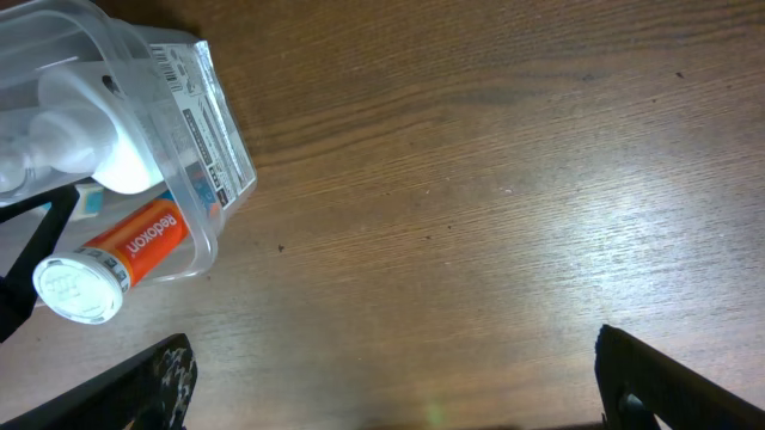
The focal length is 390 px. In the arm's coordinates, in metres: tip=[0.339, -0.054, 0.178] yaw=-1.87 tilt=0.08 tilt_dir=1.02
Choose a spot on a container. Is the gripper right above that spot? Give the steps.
Container: pixel (80, 59)
Going straight down, the gripper lands at: (402, 156)
Offset right in the picture ≈ -0.153 m
Offset up in the picture ≈ 0.064 m
Picture right, in the arm's axes = (cos(yaw), sin(yaw)) = (cos(-1.87), sin(-1.87)) = (-0.295, -0.956)
Picture up, in the arm's axes = (-sin(yaw), cos(yaw)) = (0.956, -0.295)
Move = offset right · picture right + offset up · picture up = -0.153 · (-0.295, -0.956) + 0.064 · (0.956, -0.295) = (0.106, 0.127) m
New position = tip + move = (0.339, -0.054) + (0.106, 0.127) = (0.445, 0.073) m
Distance to move = √(0.106² + 0.127²) = 0.165 m
Lined up (within 0.02 m)? 0.165 ≥ 0.02, so no
